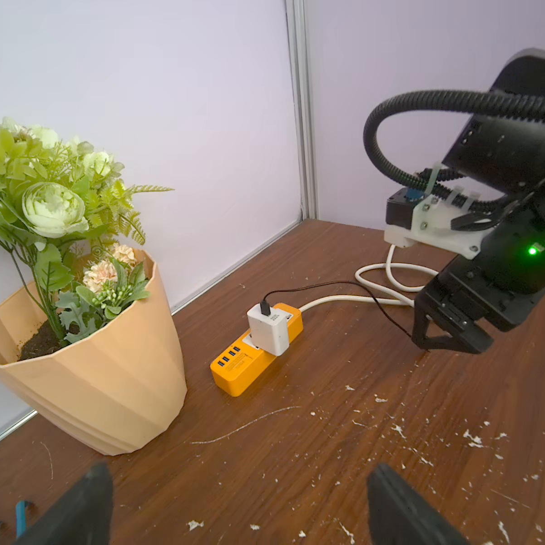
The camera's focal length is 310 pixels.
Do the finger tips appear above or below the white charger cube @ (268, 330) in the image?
below
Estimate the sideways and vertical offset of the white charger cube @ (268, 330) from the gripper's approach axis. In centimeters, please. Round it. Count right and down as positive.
[4, 13]
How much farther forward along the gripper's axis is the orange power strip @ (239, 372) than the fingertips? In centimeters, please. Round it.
25
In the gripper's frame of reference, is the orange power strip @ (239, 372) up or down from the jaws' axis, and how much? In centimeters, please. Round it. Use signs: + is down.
18
